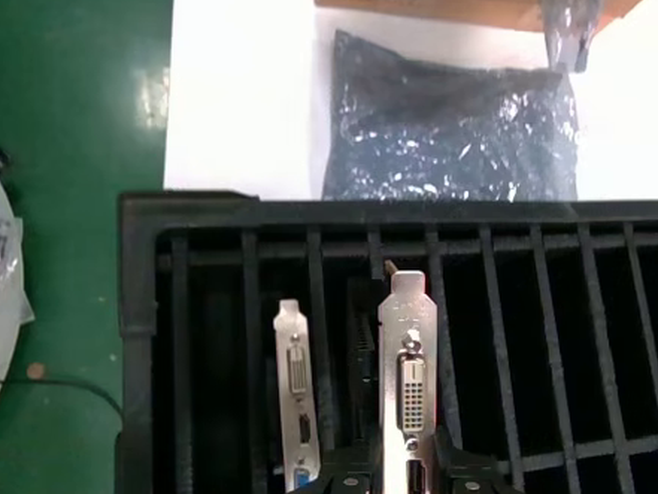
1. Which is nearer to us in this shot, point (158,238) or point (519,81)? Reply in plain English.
Point (158,238) is in front.
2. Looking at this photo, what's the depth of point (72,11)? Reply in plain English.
Roughly 45.0 in from the viewpoint.
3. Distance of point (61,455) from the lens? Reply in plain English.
It's roughly 39.0 in from the lens.
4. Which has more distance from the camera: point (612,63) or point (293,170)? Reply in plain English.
Point (612,63) lies farther out.
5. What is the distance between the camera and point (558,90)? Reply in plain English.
Estimated at 20.8 in.
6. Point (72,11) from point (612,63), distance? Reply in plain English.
Approximately 39.4 in.
